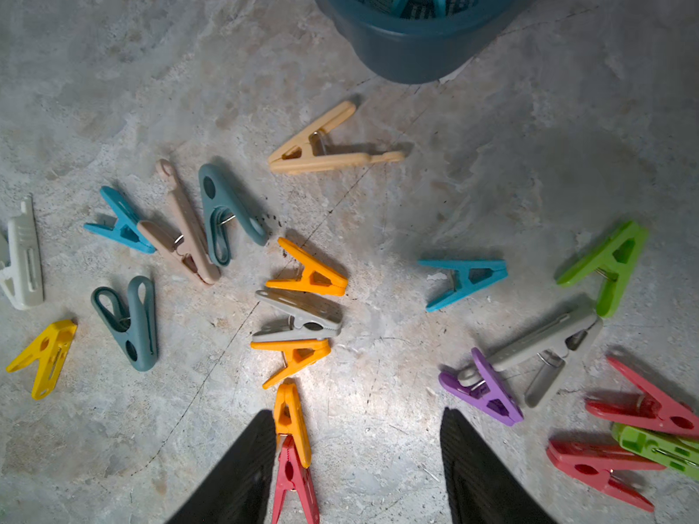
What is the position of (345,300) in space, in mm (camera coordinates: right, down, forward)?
(-2, 22, 183)

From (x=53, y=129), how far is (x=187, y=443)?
21.8cm

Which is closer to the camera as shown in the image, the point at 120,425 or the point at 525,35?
the point at 525,35

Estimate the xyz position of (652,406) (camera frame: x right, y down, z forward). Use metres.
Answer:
(0.164, 0.073, 0.160)

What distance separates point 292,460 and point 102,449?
0.147 metres

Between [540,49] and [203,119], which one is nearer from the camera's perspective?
[540,49]

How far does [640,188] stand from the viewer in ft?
0.523

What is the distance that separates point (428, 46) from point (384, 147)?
0.210ft

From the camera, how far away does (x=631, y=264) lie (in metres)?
0.155

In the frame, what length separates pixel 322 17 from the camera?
171 mm

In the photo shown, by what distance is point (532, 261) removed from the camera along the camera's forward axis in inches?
6.64

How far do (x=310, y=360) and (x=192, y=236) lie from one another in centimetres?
10.1

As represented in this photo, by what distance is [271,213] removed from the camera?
0.604 ft

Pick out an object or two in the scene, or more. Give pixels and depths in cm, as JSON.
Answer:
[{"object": "red pin", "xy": [296, 484], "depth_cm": 18.4}, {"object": "orange pin", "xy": [292, 421], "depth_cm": 18.3}]

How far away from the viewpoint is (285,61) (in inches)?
6.90

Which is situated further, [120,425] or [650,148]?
[120,425]

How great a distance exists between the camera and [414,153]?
171mm

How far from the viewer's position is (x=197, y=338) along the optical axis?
196 millimetres
